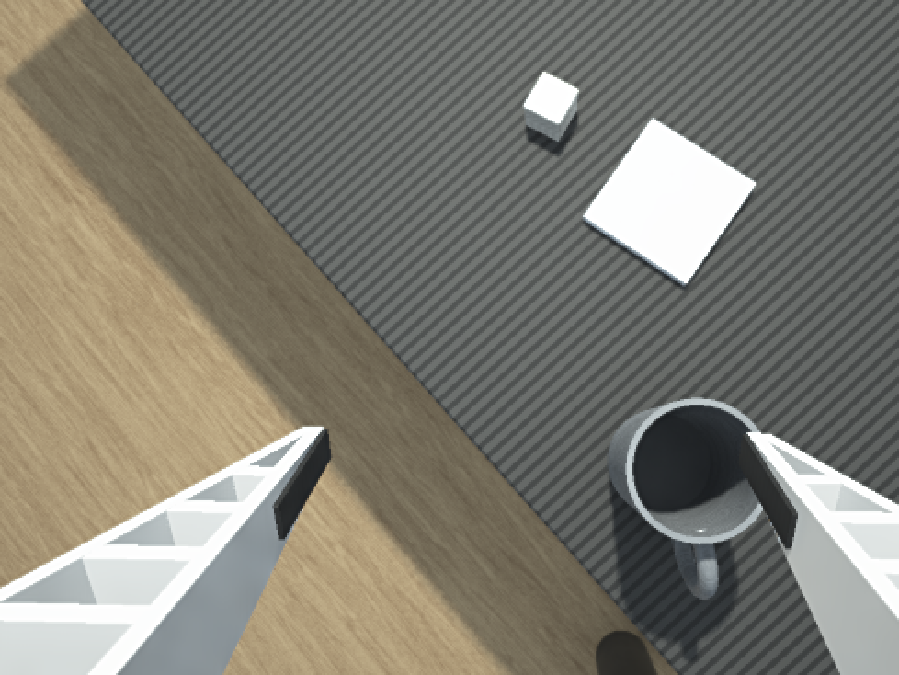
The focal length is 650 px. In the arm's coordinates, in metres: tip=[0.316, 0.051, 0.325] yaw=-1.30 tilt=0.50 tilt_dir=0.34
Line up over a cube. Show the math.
Cube: pixel (550, 107)
Going straight down, the gripper lands at: (549, 440)
Gap right in the picture: about -0.001 m
Gap up in the picture: about 0.215 m
Picture right, in the arm's axes = (cos(yaw), sin(yaw)) = (cos(-1.30), sin(-1.30)) = (0.267, -0.964)
Picture up, in the arm's axes = (-sin(yaw), cos(yaw)) = (0.964, 0.267)
Move = gap right * picture right + gap up * picture up = -0.001 * (0.267, -0.964) + 0.215 * (0.964, 0.267) = (0.207, 0.058) m
Goal = tip + move = (0.316, 0.051) + (0.207, 0.058) = (0.523, 0.109) m
Distance to move = sqrt(0.207^2 + 0.058^2) = 0.215 m
Lined up before moving (within 0.02 m)? 0.215 >= 0.02, so no
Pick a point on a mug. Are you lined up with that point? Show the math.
Mug: pixel (686, 480)
Going straight down, the gripper lands at: (549, 440)
Gap right in the picture: about 0.088 m
Gap up in the picture: about -0.024 m
Picture right, in the arm's axes = (cos(yaw), sin(yaw)) = (cos(-1.30), sin(-1.30)) = (0.267, -0.964)
Picture up, in the arm's axes = (-sin(yaw), cos(yaw)) = (0.964, 0.267)
Move = gap right * picture right + gap up * picture up = 0.088 * (0.267, -0.964) + (-0.024) * (0.964, 0.267) = (0.000, -0.091) m
Goal = tip + move = (0.316, 0.051) + (0.000, -0.091) = (0.316, -0.040) m
Distance to move = sqrt(0.000^2 + (-0.091)^2) = 0.091 m
Lined up (within 0.02 m)? 0.091 >= 0.02, so no
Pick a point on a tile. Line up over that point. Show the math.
Tile: pixel (668, 201)
Going straight down, the gripper lands at: (549, 440)
Gap right in the picture: about 0.077 m
Gap up in the picture: about 0.158 m
Picture right, in the arm's axes = (cos(yaw), sin(yaw)) = (cos(-1.30), sin(-1.30)) = (0.267, -0.964)
Picture up, in the arm's axes = (-sin(yaw), cos(yaw)) = (0.964, 0.267)
Move = gap right * picture right + gap up * picture up = 0.077 * (0.267, -0.964) + 0.158 * (0.964, 0.267) = (0.173, -0.032) m
Goal = tip + move = (0.316, 0.051) + (0.173, -0.032) = (0.489, 0.019) m
Distance to move = sqrt(0.173^2 + (-0.032)^2) = 0.176 m
Lined up before moving (within 0.02 m)? 0.176 >= 0.02, so no
